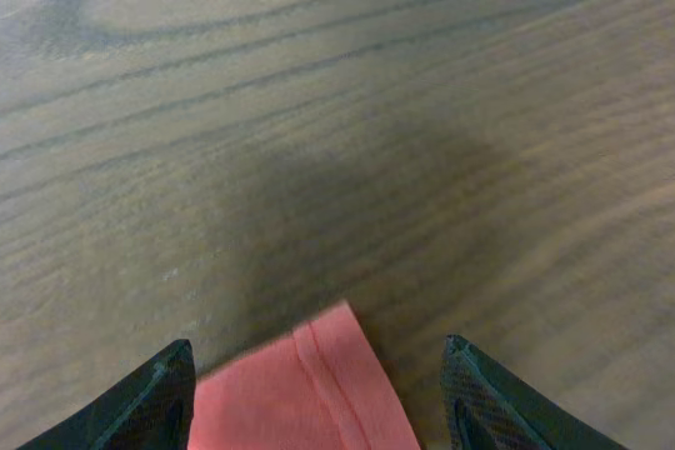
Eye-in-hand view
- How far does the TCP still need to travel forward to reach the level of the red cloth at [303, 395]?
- 1.3 cm
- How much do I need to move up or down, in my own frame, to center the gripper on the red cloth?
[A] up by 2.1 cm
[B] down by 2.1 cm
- [B]
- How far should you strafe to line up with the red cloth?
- left by 0.3 cm
